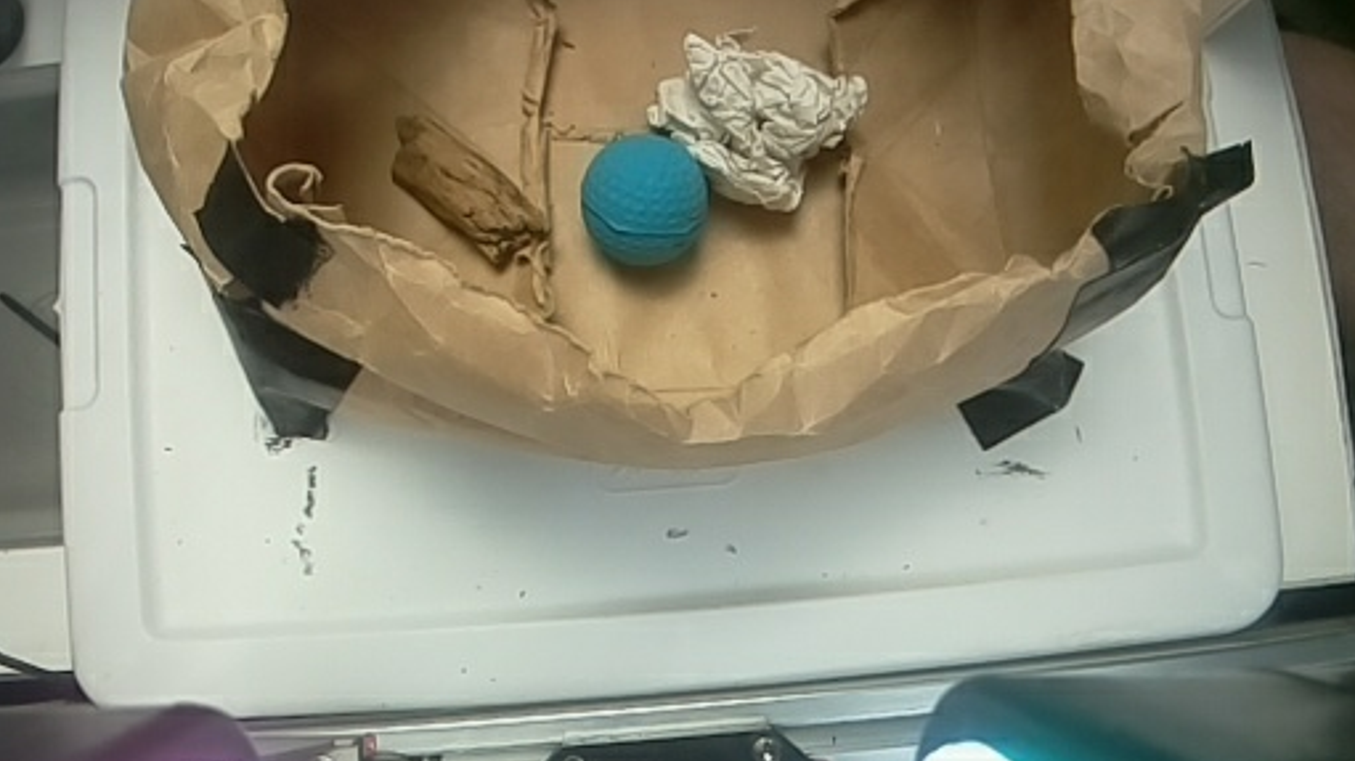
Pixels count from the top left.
Which side of the wad, left or right in the camera view, faces away from the chip located at (468, 178)?
right
Suppose a half-photo thumbnail must exclude the chip located at (468, 178). Which half, left or right, should it show?
right
